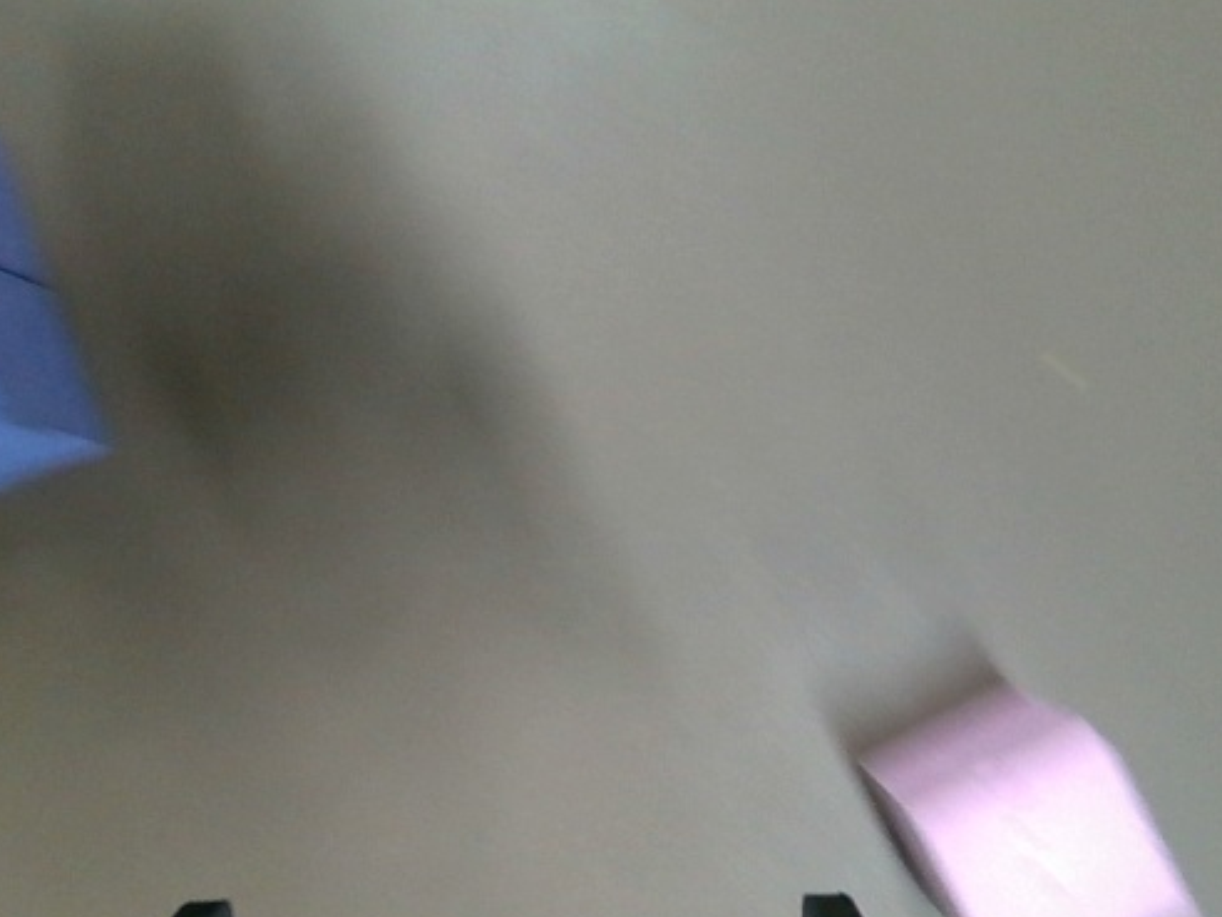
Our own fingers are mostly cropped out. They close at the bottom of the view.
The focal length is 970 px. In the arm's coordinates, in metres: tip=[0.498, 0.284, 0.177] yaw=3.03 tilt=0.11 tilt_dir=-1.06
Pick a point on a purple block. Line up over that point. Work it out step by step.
Purple block: pixel (1012, 803)
Spot straight below the gripper: (581, 710)
Gap right in the picture: about 0.131 m
Gap up in the picture: about -0.018 m
Picture right, in the arm's axes = (cos(yaw), sin(yaw)) = (cos(3.03), sin(3.03)) = (-0.994, 0.111)
Picture up, in the arm's axes = (-sin(yaw), cos(yaw)) = (-0.111, -0.994)
Move = gap right * picture right + gap up * picture up = 0.131 * (-0.994, 0.111) + (-0.018) * (-0.111, -0.994) = (-0.128, 0.032) m
Target = tip + move = (0.498, 0.284) + (-0.128, 0.032) = (0.370, 0.316) m
Length of the move = sqrt((-0.128)^2 + 0.032^2) = 0.132 m
Lined up before moving (within 0.02 m)? 0.132 >= 0.02, so no
